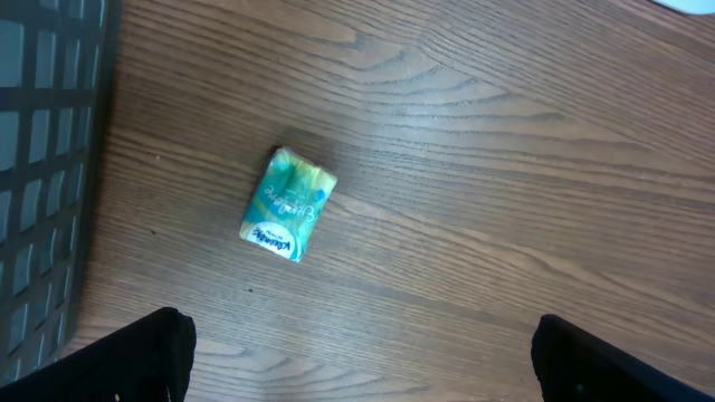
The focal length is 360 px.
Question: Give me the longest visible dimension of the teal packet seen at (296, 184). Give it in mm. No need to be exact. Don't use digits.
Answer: seventy-three millimetres

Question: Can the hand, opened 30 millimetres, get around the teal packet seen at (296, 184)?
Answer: no

